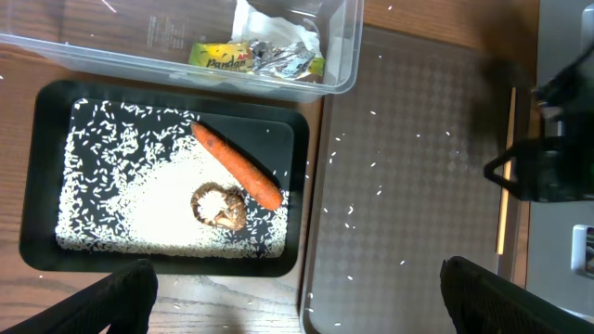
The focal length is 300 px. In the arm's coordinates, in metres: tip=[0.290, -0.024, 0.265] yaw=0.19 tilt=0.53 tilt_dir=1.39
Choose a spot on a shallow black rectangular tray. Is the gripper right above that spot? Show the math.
Shallow black rectangular tray: at (44, 255)
Spot straight below the gripper: (250, 201)
Offset right in the image: about -0.216 m
Offset up in the image: about -0.056 m
Image right, in the arm's axes = (cos(yaw), sin(yaw)) = (cos(0.19), sin(0.19)) = (0.982, 0.189)
Image up, in the arm's axes = (-sin(yaw), cos(yaw)) = (-0.189, 0.982)
Move = offset right * image right + offset up * image up = -0.216 * (0.982, 0.189) + (-0.056) * (-0.189, 0.982) = (-0.202, -0.096) m
Target = tip + move = (0.290, -0.024) + (-0.202, -0.096) = (0.088, -0.120) m
Length of the move = sqrt((-0.202)^2 + (-0.096)^2) = 0.224 m
Lined up (within 0.02 m)? 0.224 >= 0.02, so no
